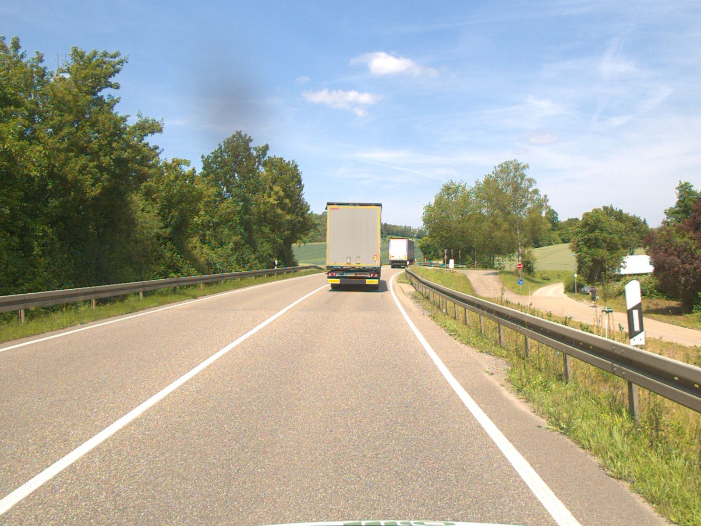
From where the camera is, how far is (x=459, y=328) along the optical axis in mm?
15517

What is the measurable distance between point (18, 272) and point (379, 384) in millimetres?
15865

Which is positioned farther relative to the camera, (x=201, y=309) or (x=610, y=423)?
(x=201, y=309)

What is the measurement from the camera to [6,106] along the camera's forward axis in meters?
18.3

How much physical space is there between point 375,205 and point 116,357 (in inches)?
866

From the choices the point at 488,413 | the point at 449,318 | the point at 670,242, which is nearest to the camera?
the point at 488,413

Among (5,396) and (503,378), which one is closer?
(5,396)

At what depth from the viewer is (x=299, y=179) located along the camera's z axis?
225 ft

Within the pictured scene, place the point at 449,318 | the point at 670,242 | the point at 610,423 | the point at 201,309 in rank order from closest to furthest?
the point at 610,423 < the point at 449,318 < the point at 201,309 < the point at 670,242

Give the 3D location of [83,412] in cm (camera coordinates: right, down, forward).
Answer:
(-267, 142, 713)

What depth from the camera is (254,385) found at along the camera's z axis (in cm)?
875

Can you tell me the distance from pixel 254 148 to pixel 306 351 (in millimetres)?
49002

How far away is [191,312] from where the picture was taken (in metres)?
20.2

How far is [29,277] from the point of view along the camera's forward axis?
21003 mm

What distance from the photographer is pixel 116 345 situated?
12.5 metres

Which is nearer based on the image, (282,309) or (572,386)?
(572,386)

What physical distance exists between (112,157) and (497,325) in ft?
51.8

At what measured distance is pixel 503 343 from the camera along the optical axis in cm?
1198

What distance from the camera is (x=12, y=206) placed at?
20.8 meters

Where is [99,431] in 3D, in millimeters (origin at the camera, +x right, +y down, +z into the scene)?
(-2230, 1425, 6322)

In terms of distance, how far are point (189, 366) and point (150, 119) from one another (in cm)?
1654

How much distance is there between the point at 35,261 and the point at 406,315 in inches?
439

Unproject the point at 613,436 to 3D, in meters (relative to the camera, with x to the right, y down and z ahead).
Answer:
(2.13, 1.34, 5.70)
